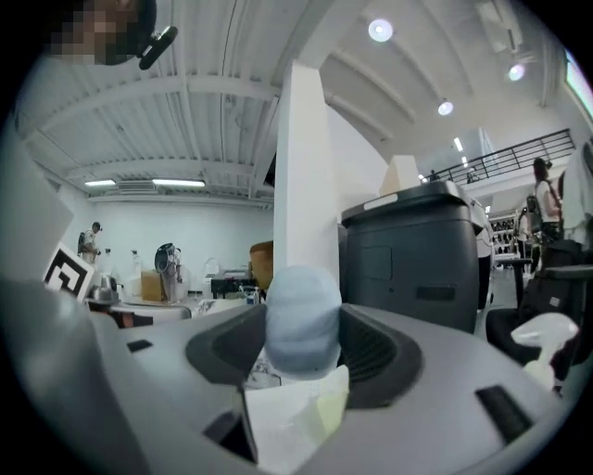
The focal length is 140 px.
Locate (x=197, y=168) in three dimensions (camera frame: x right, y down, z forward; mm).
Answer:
(-2044, -1312, 2223)

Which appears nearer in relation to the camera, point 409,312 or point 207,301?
point 409,312

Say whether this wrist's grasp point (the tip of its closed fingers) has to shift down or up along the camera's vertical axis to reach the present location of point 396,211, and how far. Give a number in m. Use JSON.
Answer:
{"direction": "up", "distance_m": 0.133}

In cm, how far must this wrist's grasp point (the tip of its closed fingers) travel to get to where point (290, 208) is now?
44.5

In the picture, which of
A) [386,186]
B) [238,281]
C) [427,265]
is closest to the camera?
[427,265]

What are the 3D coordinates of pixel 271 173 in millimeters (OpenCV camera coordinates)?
(-657, -1356, 2918)

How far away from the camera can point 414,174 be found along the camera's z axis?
4.152 feet

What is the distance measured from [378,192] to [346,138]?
1.15m

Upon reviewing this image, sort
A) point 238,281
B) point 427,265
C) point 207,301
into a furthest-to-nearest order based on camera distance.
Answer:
1. point 238,281
2. point 207,301
3. point 427,265

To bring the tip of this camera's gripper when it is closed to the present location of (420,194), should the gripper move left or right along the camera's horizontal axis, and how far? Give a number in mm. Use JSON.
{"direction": "right", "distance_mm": 353}

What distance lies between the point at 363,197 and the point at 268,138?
169.8cm

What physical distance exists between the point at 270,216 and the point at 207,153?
8.200ft

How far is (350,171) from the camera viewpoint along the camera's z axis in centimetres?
207.1

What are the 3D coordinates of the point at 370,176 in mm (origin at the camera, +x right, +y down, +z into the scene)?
(1261, -1070, 2307)

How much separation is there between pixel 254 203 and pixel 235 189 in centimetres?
64.7

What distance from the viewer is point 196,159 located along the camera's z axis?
217.4 cm

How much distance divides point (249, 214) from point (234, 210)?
1.507 feet

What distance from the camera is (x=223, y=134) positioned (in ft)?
5.68

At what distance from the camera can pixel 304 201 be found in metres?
0.55

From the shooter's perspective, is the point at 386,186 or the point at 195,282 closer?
the point at 386,186

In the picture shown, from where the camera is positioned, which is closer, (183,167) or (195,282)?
(183,167)

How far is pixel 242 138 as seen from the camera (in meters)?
1.89

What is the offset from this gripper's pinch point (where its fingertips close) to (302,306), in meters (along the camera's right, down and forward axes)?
(0.008, 0.002, -0.006)

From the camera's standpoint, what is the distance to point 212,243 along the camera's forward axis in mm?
3468

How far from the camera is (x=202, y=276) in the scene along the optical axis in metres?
3.21

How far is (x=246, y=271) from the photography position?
1985 millimetres

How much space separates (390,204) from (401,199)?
4.0cm
